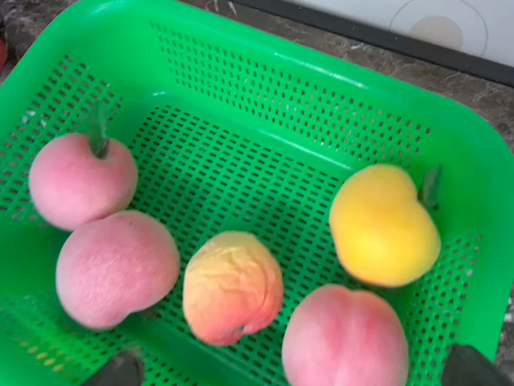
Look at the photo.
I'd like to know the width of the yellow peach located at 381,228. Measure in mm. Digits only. 73
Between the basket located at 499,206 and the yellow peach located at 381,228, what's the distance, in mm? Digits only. 71
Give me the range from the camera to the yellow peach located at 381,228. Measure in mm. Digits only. 229
